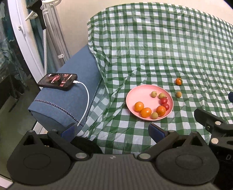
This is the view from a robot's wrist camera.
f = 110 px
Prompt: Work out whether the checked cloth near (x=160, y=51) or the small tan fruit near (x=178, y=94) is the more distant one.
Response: checked cloth

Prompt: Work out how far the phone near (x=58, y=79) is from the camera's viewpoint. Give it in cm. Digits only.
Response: 34.1

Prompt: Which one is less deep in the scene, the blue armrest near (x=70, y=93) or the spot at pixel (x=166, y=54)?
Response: blue armrest near (x=70, y=93)

